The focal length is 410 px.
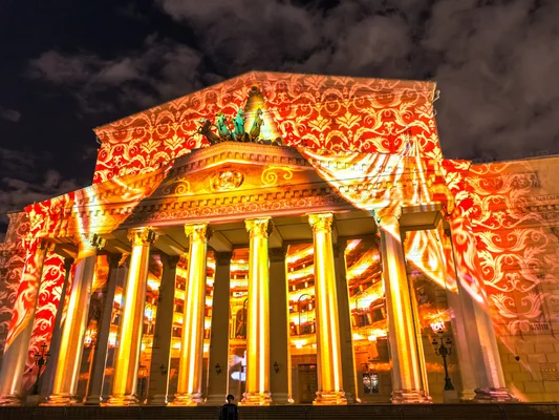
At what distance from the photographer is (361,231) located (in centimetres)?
2227

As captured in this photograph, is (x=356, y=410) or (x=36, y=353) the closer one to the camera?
(x=356, y=410)

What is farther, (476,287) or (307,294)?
(307,294)

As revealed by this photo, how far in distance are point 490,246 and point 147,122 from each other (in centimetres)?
2205

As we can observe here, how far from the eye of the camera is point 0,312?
1033 inches

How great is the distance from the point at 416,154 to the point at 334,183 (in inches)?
230

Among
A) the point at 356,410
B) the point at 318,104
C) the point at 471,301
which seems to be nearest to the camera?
the point at 356,410

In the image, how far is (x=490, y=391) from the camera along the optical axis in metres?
15.6

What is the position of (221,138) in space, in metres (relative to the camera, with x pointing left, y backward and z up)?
(3.00, -21.36, 3.75)

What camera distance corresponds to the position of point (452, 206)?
1845cm

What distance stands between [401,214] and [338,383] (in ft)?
26.1

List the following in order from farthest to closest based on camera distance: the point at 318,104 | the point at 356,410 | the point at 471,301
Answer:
the point at 318,104
the point at 471,301
the point at 356,410

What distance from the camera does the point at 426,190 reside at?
61.3 ft

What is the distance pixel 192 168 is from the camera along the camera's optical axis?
2126 centimetres

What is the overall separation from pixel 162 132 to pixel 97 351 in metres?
13.8

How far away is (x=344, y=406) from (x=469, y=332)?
6.32m

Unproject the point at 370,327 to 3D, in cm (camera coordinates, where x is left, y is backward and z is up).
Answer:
(-472, -2118, -605)

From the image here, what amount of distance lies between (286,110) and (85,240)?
44.8ft

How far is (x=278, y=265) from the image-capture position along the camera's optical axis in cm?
2280

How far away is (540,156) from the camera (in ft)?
73.0

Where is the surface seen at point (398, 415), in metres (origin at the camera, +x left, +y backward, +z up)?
(-4.07, -14.05, -7.04)

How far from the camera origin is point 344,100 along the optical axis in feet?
81.1

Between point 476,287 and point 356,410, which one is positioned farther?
point 476,287
